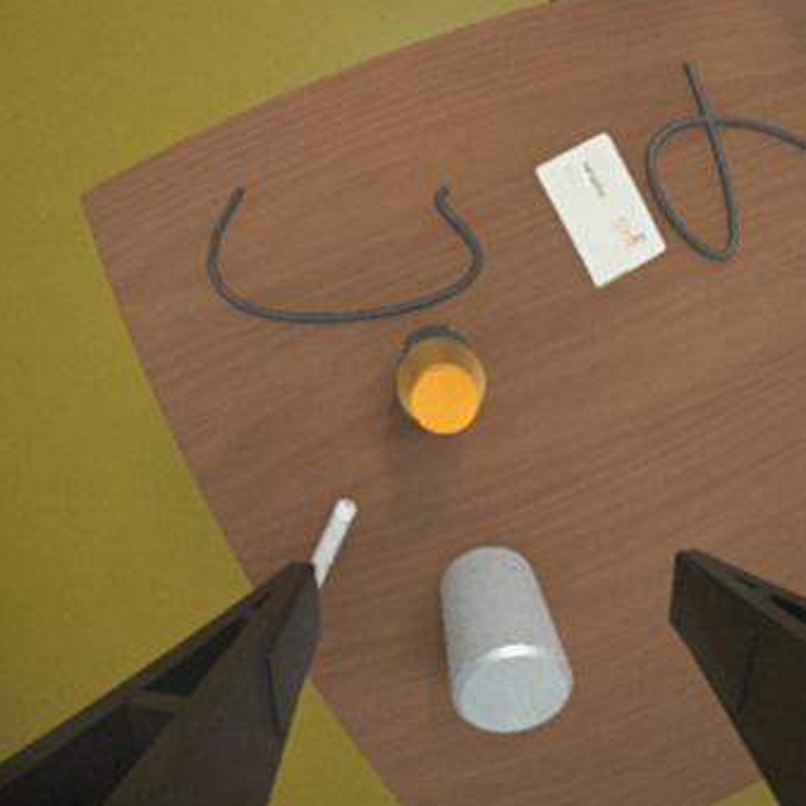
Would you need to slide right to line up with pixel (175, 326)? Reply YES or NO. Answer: NO.
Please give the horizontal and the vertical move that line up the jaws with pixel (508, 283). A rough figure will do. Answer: 3 cm to the right / 7 cm up.
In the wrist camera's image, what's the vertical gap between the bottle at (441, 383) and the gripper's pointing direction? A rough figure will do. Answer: 2 cm up.
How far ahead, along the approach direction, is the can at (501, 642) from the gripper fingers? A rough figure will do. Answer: 18 cm.
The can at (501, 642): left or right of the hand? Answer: Right.
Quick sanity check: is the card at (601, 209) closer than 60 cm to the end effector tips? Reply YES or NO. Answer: YES.
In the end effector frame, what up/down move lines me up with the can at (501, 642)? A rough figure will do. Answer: 12 cm down.
